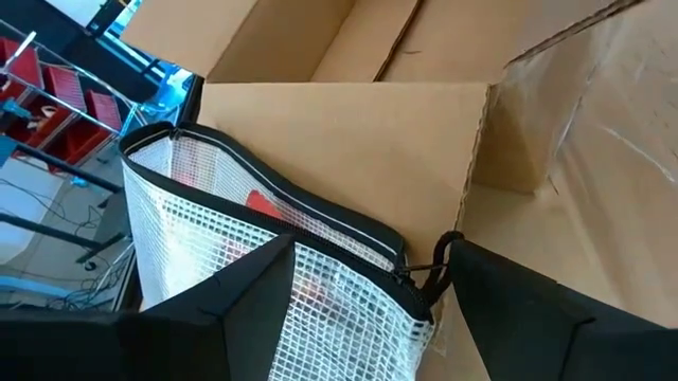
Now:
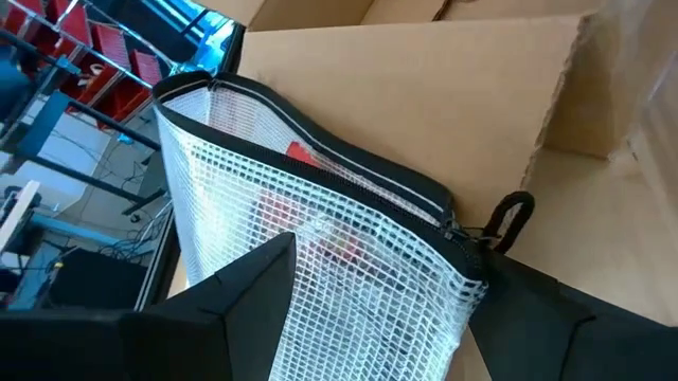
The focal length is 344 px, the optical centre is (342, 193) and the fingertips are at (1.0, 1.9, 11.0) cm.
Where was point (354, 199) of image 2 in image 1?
[314, 249]
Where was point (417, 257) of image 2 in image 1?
[372, 301]
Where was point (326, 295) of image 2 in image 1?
[292, 340]
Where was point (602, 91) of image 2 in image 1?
[517, 140]
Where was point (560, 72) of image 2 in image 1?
[477, 130]
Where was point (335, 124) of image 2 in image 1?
[292, 171]
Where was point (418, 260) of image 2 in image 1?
[374, 304]
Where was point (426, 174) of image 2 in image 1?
[377, 218]
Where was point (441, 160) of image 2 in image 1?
[388, 206]
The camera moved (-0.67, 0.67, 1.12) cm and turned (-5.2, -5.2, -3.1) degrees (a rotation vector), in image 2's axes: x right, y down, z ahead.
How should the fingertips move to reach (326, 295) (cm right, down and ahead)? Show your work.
Match in image 1: (292, 340)
Lens distortion: small
With the camera's turn undone = (292, 340) rotated by (5.2, 5.2, 3.1) degrees = (318, 301)
Shift in x = 318 - 326 = -8 px, too small to triangulate
Estimated depth ≈ 11.7 cm
Right of the camera = (x - centre x) × depth / focal length = (326 - 342) × 11.7 / 344 = -0.5 cm
Down from the camera = (y - centre y) × depth / focal length = (295 - 193) × 11.7 / 344 = 3.5 cm
Offset = (right, down, depth) - fingertips = (-0.5, 3.5, 11.7) - (1.0, 1.9, 11.0) = (-1.5, 1.6, 0.7) cm
Between the fingers? maybe
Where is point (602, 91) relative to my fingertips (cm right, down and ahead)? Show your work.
Match in image 1: (517, 140)
Lens distortion: small
With the camera's turn undone = (517, 140) rotated by (5.2, 5.2, 3.1) degrees = (566, 115)
Shift in x = 566 - 602 = -36 px
Pixels from centre = 566 - 342 = 224 px
Depth = (focal length × move right - pixels from centre × move ahead) / shift = (344 × (-0.67) - 224 × 1.12) / (-36) = (-230.48 - 250.88) / (-36) = -481.36 / (-36) = 13.4 cm
Right of the camera ≈ 10.3 cm
Down from the camera ≈ -4.0 cm
Offset = (right, down, depth) - fingertips = (10.3, -4.0, 13.4) - (1.0, 1.9, 11.0) = (9.3, -5.9, 2.4) cm
Between the fingers? no
